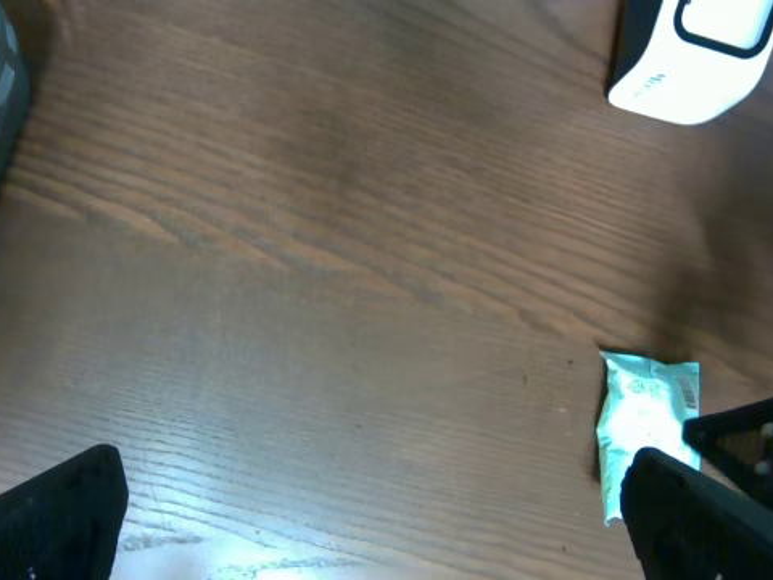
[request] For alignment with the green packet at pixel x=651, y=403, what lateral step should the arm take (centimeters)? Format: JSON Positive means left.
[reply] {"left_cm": -21.2}
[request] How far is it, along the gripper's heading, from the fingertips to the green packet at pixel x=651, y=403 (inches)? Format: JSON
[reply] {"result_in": 9.7}
